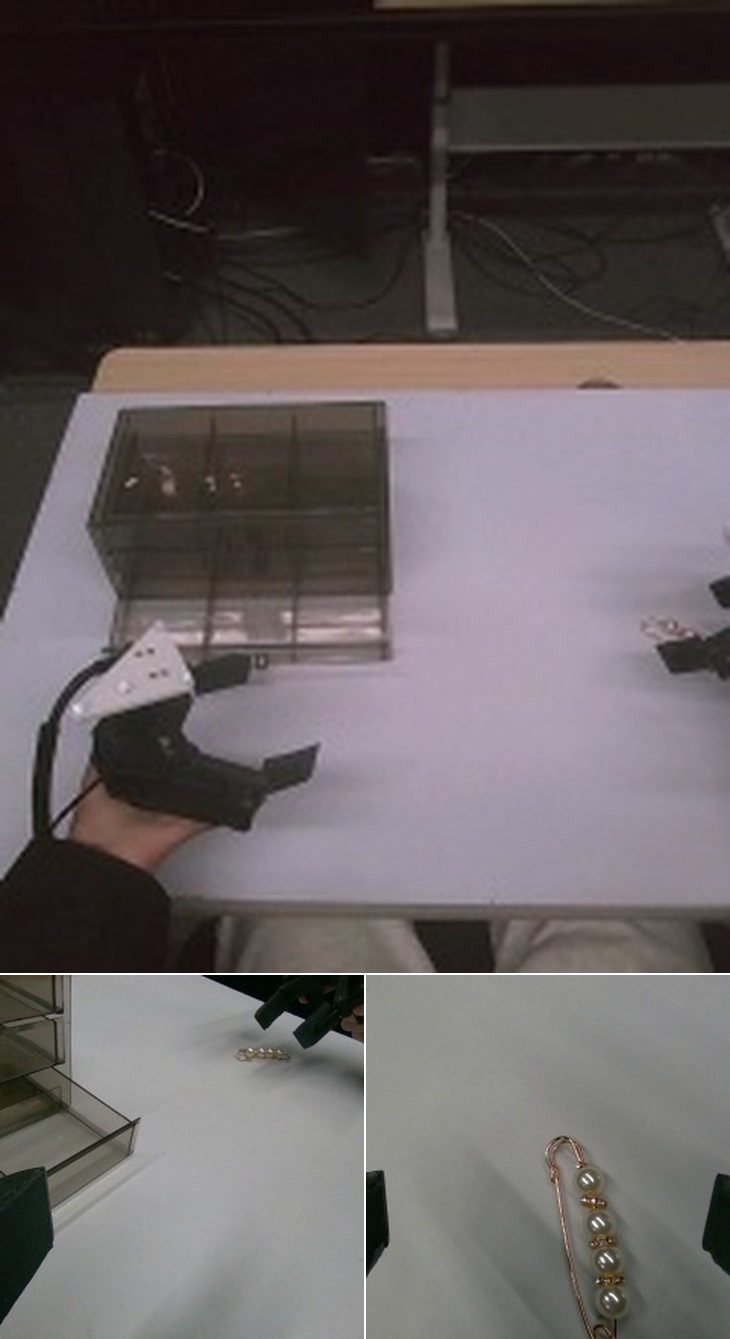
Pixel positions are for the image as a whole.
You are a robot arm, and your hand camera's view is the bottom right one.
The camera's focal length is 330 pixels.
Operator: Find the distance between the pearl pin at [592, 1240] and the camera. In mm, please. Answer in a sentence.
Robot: From the lens, the pearl pin at [592, 1240] is about 121mm away.
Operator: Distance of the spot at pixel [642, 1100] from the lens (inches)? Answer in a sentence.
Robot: Relative to the camera, the spot at pixel [642, 1100] sits at a depth of 5.4in.
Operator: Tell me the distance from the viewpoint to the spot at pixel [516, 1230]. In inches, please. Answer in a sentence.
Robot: Measured from the camera, the spot at pixel [516, 1230] is 5.0in away.
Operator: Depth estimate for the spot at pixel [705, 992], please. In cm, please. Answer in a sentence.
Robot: The distance from the camera to the spot at pixel [705, 992] is 15.0cm.
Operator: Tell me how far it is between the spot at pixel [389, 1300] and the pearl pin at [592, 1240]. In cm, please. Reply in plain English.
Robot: Straight-line distance, the spot at pixel [389, 1300] to the pearl pin at [592, 1240]: 8.3cm.
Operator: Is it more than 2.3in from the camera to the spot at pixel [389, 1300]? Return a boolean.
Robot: True
